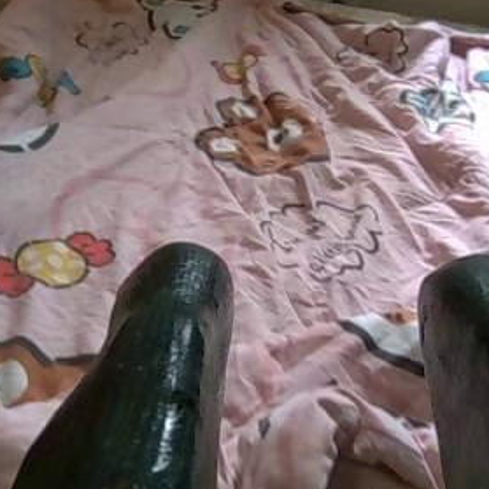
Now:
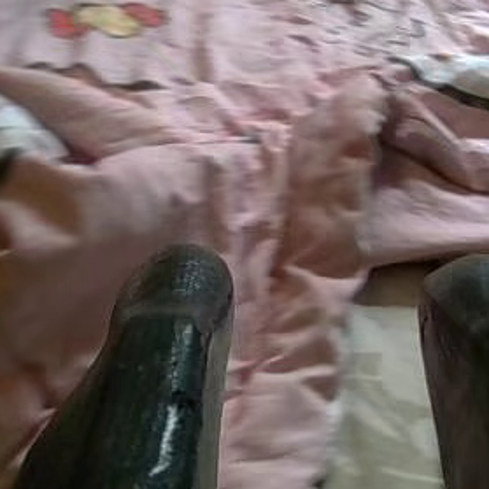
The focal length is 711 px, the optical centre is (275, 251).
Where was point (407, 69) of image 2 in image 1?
[361, 340]
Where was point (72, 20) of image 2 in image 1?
[15, 267]
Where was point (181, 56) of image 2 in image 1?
hidden
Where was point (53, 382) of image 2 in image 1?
out of view
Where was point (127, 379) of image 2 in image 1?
on the gripper
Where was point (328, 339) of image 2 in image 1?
out of view
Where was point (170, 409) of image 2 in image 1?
on the gripper
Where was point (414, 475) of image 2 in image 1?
out of view
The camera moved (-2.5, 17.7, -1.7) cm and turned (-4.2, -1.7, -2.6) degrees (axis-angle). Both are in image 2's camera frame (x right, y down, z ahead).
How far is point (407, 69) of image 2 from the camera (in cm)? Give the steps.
Match in image 1: (361, 340)
Lens distortion: small
Without the rotation = (361, 340) rotated by (4.2, 1.7, 2.6) degrees = (379, 292)
Shift in y = 292 - 69 = 223 px
Pixels from centre = 292 - 251 = 41 px
Depth = (focal length * move down - pixels from centre * move ahead) / shift = (711 * 17.7 - 41 * (-1.7)) / 223 = (12584.7 - (-69.7)) / 223 = 12654.4 / 223 = 56.7 cm
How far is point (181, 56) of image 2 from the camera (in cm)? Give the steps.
Match in image 1: hidden, so can't triangulate
Depth by eye ~ 63.0 cm
